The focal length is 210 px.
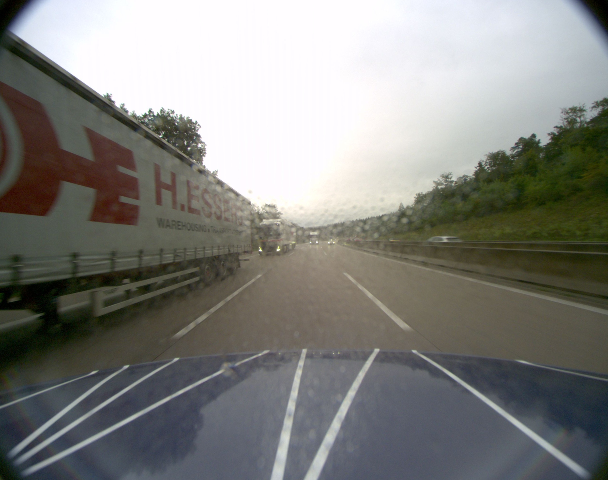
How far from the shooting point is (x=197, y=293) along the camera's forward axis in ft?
23.3

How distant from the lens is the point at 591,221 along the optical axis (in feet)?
79.7

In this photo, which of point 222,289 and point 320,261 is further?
point 320,261

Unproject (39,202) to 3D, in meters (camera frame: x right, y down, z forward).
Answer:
(-3.33, -0.50, 2.68)

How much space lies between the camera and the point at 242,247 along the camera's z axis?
36.3 ft

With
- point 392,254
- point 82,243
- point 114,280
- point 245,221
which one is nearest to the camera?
point 82,243

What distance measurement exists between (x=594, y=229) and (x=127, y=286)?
38304mm

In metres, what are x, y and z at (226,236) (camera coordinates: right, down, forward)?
(-3.25, -0.25, 8.86)

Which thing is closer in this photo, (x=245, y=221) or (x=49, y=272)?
(x=49, y=272)

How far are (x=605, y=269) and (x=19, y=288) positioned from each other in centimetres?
1043

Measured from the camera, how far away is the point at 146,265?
14.5ft

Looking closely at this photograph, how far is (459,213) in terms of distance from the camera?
5121 cm

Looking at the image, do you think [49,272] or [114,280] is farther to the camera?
[114,280]

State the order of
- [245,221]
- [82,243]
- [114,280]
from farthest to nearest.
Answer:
1. [245,221]
2. [114,280]
3. [82,243]

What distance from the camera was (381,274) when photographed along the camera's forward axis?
979 cm

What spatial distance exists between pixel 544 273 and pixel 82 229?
10704mm

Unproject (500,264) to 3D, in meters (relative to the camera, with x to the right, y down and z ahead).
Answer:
(6.90, 0.77, 7.52)

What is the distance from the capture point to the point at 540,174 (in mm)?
52701

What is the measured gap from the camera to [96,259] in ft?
11.0

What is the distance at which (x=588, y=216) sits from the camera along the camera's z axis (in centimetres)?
2514

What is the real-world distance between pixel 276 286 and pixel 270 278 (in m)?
1.76

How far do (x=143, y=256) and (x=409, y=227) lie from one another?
8454 centimetres

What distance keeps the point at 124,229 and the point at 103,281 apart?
0.98 metres
